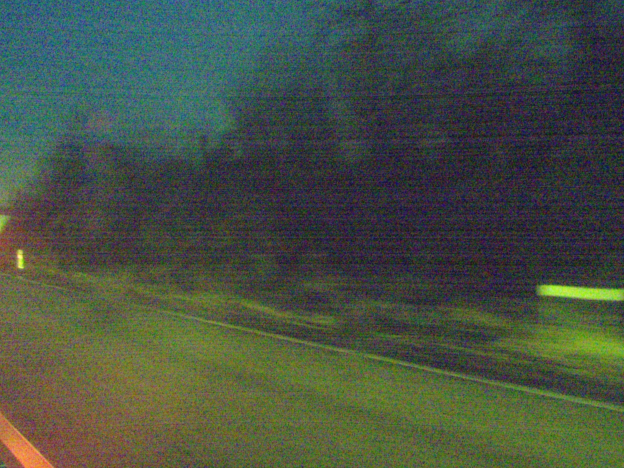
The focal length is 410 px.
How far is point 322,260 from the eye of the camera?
40.4ft

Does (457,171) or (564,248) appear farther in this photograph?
(457,171)

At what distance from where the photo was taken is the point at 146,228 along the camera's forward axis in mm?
19410

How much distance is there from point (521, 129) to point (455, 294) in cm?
474

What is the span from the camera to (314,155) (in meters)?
13.6

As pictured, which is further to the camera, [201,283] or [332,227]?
[201,283]

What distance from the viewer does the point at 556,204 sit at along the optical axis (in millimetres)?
9457

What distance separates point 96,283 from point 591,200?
14.8 meters

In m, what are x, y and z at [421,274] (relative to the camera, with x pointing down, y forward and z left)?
(0.95, 9.94, -2.62)

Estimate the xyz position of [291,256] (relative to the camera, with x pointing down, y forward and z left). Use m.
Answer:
(0.74, 13.59, 0.72)

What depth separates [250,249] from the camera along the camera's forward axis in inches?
540

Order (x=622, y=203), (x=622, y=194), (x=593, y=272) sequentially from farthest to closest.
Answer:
(x=622, y=194), (x=593, y=272), (x=622, y=203)

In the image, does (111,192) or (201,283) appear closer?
(201,283)

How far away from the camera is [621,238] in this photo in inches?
293

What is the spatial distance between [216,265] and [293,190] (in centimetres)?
454

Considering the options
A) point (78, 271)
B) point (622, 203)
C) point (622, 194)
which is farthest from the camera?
point (78, 271)

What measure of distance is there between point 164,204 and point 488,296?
15729 mm

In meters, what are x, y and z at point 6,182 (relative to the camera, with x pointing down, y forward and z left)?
(-5.29, 41.13, 32.61)

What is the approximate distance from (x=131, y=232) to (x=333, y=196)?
38.2 ft

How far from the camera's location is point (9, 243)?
40030 millimetres

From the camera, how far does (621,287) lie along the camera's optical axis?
311 inches

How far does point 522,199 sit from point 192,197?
12456mm

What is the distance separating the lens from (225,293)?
1218 cm
